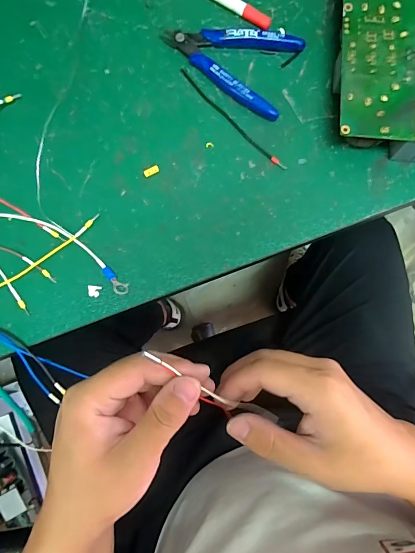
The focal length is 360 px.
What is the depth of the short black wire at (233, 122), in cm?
31.4
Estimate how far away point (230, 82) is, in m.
0.306
